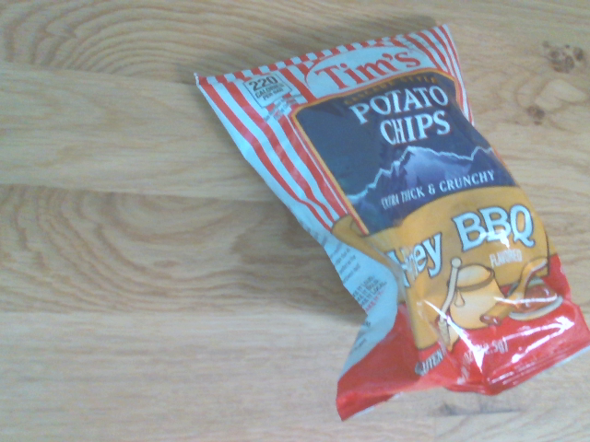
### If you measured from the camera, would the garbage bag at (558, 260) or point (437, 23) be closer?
not in the image

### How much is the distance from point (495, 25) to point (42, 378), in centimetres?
27.2

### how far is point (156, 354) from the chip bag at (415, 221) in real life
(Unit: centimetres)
11.8

